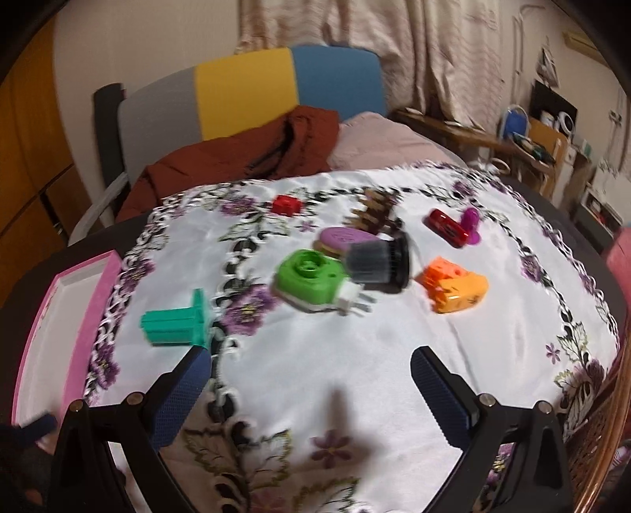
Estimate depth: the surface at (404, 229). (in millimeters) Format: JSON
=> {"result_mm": 316}
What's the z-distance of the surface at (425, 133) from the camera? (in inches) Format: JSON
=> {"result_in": 34.6}
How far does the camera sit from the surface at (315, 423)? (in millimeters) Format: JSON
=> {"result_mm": 151}
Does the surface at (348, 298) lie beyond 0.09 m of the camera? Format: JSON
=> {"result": true}
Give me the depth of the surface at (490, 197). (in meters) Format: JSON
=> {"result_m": 0.395}
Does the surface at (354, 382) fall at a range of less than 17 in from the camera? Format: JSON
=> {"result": true}
